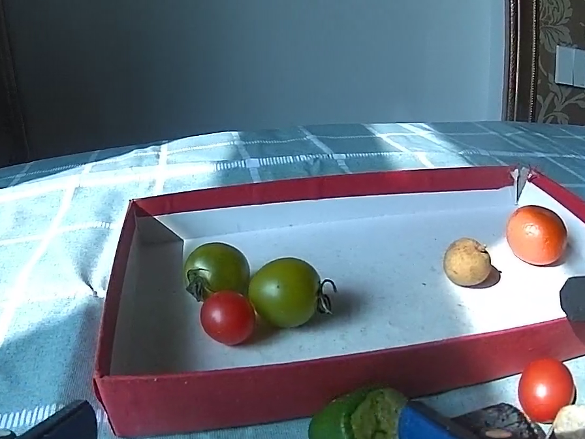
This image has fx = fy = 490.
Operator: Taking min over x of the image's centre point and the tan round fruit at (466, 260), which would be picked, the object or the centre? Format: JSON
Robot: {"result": "the centre"}
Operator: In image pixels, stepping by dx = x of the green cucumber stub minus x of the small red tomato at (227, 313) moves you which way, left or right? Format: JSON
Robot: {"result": "right"}
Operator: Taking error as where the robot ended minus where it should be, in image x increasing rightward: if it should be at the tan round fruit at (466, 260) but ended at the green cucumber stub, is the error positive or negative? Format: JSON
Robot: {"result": "negative"}
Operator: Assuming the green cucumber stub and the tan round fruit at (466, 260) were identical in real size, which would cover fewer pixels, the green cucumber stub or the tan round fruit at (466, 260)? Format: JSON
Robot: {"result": "the tan round fruit"}
